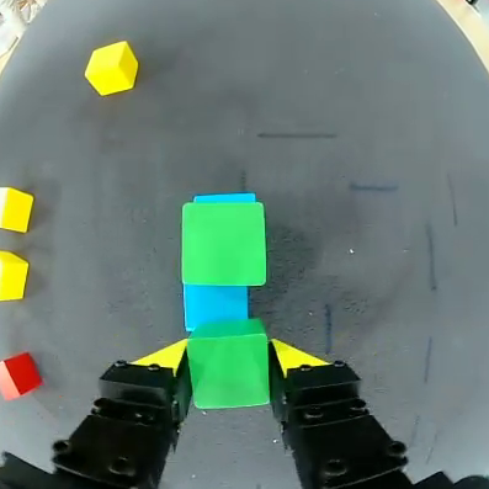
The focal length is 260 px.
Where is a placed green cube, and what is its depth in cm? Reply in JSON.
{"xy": [222, 242], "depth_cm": 9.2}
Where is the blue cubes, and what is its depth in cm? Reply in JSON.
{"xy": [214, 307], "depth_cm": 11.7}
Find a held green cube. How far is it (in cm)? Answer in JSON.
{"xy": [229, 379], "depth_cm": 8.4}
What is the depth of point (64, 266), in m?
0.153
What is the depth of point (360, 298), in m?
0.143
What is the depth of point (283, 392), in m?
0.067
